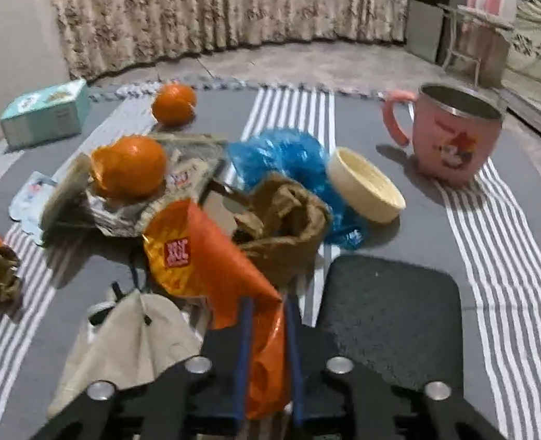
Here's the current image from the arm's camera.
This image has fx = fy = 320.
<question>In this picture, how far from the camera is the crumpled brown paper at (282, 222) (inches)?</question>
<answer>6.7</answer>
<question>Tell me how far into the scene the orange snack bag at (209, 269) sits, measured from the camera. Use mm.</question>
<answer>135</answer>
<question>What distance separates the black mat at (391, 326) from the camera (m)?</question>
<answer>0.144</answer>
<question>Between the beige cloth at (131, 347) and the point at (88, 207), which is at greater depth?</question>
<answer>point at (88, 207)</answer>
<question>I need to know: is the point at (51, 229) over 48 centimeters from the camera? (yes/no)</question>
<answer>No.</answer>
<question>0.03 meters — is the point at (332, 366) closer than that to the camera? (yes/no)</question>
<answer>No.</answer>
